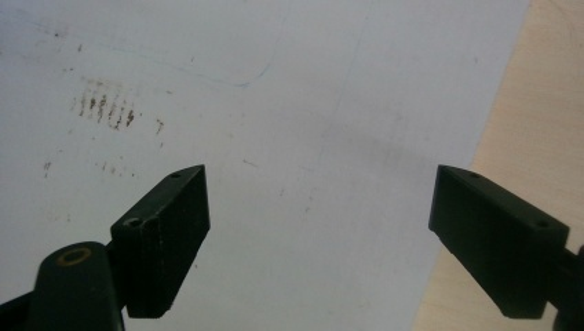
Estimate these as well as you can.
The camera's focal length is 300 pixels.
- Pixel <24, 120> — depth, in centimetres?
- Roughly 31.1 centimetres.
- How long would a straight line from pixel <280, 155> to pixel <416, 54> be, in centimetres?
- Roughly 14.9 centimetres.
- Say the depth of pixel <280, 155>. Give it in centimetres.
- Roughly 27.3 centimetres.
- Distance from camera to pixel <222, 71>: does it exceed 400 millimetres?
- No.
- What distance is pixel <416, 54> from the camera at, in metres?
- Roughly 0.261 metres.
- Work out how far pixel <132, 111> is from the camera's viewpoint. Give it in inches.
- Roughly 11.6 inches.
